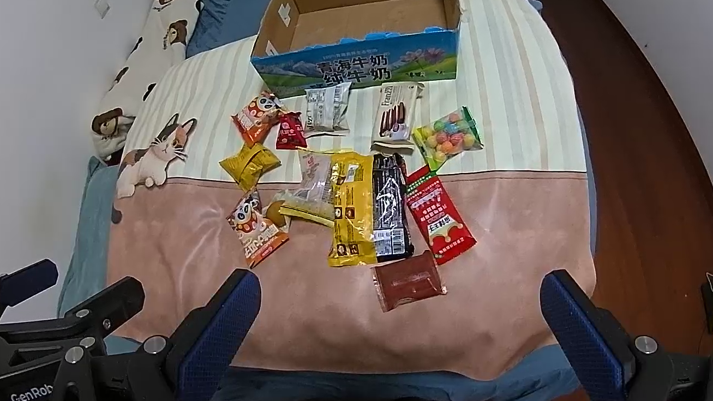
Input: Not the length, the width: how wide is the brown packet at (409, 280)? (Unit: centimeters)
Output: approx. 6.5 centimeters
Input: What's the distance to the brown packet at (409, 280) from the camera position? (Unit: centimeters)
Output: approx. 48.0 centimeters
